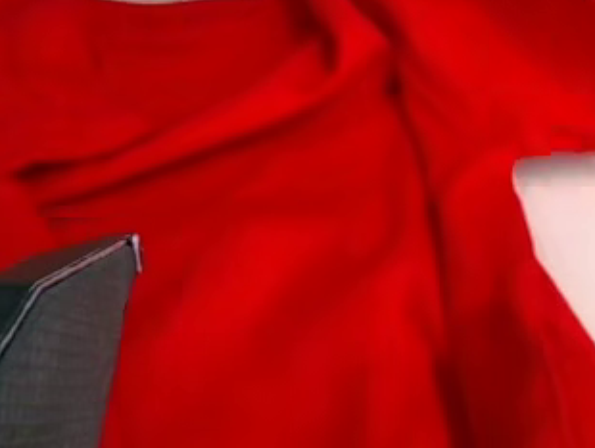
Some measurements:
Is it the case that pixel column 106, row 145 lies farther from the camera than pixel column 238, row 398?

Yes

Is it the case that pixel column 440, row 322 lies farther from the camera than pixel column 27, row 6?

No

Is it the case that pixel column 373, row 266 lies farther from the camera than pixel column 574, row 62?

No

the depth at pixel column 164, row 149? A rough figure will do.

Roughly 240 mm from the viewpoint.

Using depth, how far is pixel column 440, row 322 from pixel column 106, row 145? A rough figure will do.

Around 115 mm.

